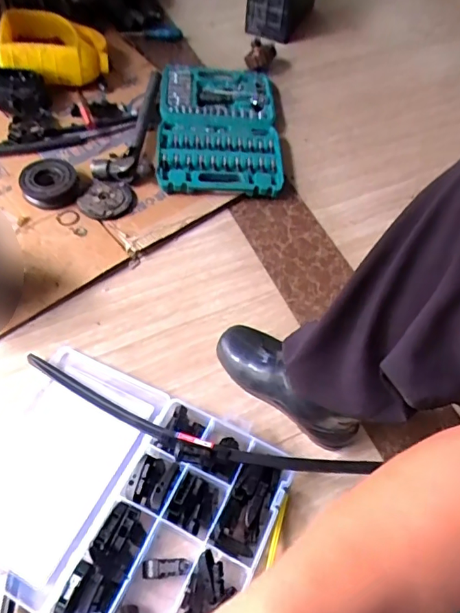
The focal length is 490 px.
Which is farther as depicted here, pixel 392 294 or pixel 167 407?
pixel 167 407

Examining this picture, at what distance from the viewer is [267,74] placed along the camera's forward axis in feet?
3.71

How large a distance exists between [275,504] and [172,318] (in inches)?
13.29

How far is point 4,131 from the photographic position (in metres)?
0.99

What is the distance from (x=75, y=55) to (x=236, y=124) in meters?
0.36

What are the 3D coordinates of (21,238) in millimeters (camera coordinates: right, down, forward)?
(-377, -122, 880)

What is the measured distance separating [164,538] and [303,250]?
0.54 meters

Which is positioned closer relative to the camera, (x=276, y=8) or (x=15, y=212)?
(x=15, y=212)

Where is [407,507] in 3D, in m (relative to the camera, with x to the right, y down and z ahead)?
(0.101, 0.115, 0.279)

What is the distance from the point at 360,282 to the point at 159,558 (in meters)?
0.46

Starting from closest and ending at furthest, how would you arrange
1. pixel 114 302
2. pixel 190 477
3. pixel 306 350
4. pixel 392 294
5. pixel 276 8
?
1. pixel 392 294
2. pixel 306 350
3. pixel 190 477
4. pixel 114 302
5. pixel 276 8

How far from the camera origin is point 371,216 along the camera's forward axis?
3.306ft

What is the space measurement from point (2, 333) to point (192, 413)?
333 millimetres

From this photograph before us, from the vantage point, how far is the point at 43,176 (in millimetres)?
914

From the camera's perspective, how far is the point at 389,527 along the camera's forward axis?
27.1 centimetres

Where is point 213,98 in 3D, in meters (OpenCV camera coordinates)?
(-0.036, -0.450, 1.060)

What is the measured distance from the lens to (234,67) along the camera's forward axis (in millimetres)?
1194

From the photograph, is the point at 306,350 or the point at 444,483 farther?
the point at 306,350

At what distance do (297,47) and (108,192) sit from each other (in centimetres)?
58.6

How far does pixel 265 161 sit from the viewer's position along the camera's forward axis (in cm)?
97.8

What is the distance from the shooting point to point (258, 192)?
95.2 cm

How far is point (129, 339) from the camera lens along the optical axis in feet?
2.60

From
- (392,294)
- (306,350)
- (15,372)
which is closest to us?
(392,294)
